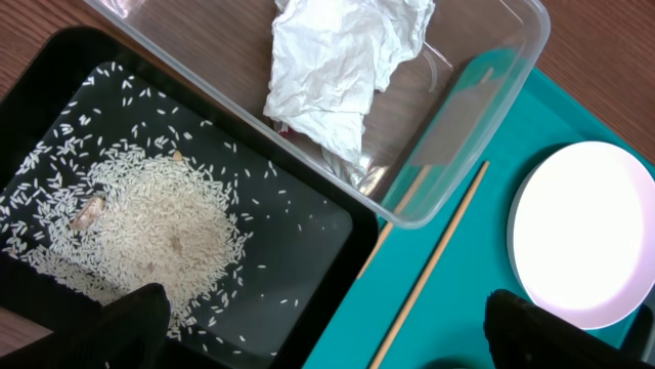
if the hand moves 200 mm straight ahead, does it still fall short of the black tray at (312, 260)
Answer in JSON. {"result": false}
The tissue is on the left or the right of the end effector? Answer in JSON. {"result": "right"}
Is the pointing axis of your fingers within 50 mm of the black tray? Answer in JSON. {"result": false}
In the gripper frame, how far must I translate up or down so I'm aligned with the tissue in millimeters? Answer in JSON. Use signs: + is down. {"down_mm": -60}
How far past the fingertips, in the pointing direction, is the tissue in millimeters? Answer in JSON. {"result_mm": 202}
